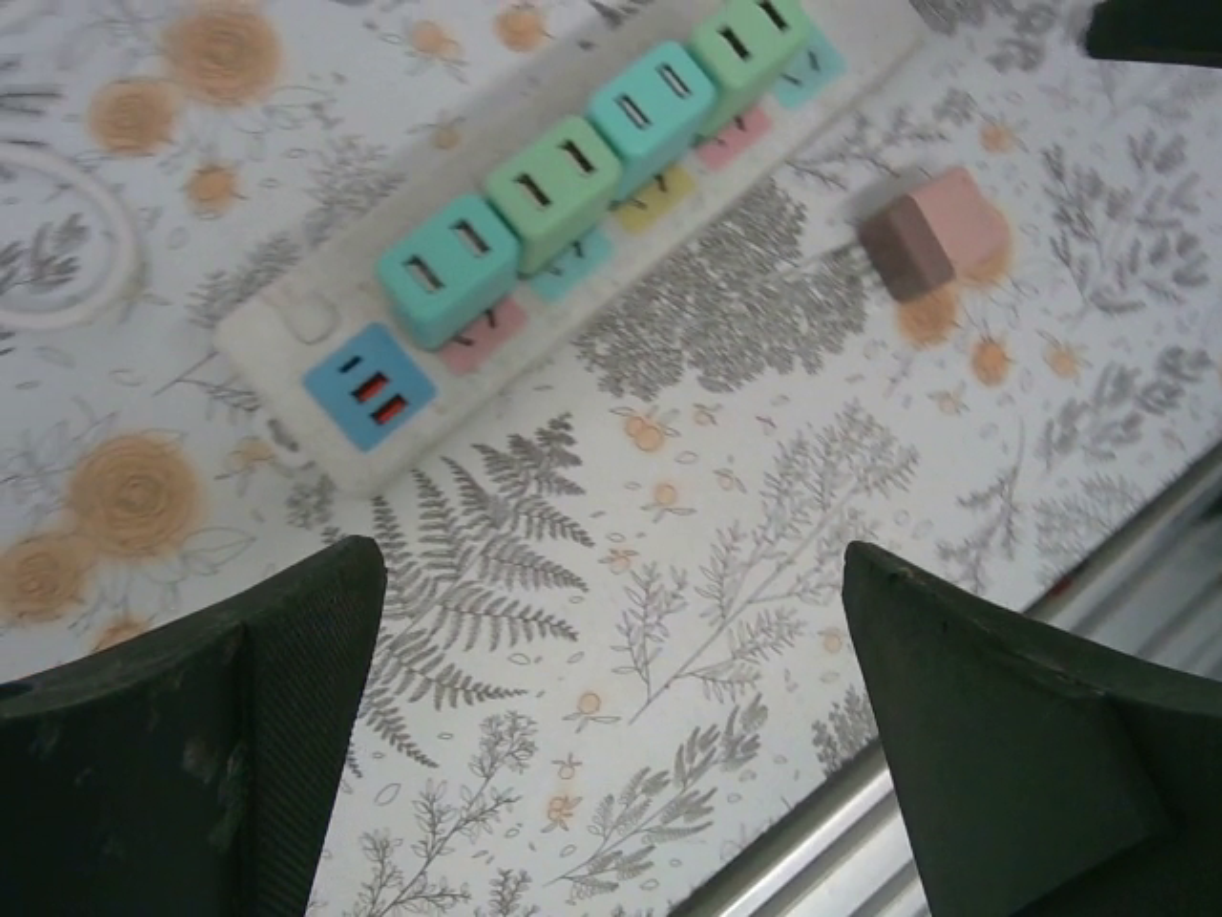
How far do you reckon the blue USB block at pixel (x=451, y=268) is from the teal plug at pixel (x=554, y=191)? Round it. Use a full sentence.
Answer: From the blue USB block at pixel (x=451, y=268) to the teal plug at pixel (x=554, y=191) it is 4 centimeters.
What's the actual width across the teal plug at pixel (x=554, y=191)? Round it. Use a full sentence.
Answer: The width across the teal plug at pixel (x=554, y=191) works out to 4 centimeters.
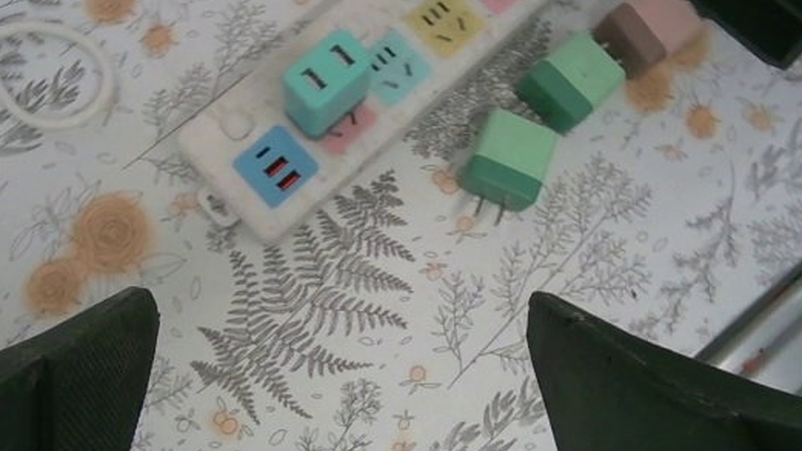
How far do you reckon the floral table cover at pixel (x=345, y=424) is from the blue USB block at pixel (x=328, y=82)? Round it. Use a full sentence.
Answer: From the floral table cover at pixel (x=345, y=424) to the blue USB block at pixel (x=328, y=82) it is 18 centimeters.
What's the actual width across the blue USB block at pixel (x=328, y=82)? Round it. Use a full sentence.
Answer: The width across the blue USB block at pixel (x=328, y=82) works out to 5 centimeters.
